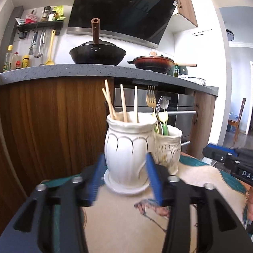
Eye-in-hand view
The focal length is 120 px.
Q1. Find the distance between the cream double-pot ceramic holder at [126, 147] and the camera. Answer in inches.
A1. Around 7.1 in.

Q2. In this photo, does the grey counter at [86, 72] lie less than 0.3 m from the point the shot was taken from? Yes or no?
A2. No

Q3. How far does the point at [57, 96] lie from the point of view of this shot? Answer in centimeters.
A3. The camera is 37.1 cm from the point at [57, 96].

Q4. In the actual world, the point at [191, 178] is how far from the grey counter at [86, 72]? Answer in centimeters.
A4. Somewhere around 44.9 cm.

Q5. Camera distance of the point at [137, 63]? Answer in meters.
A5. Its depth is about 0.838 m.

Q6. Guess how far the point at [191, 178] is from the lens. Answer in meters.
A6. Maybe 0.265 m.

